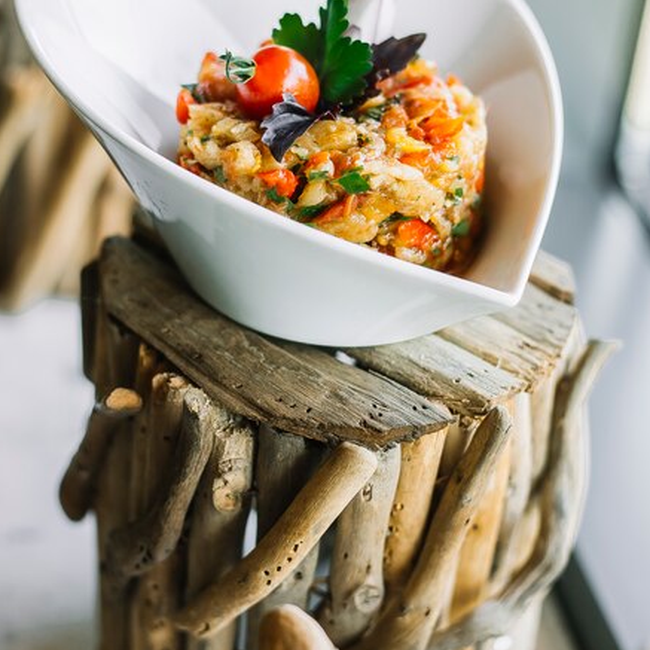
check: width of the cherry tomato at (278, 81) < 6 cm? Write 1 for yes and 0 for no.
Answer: 1
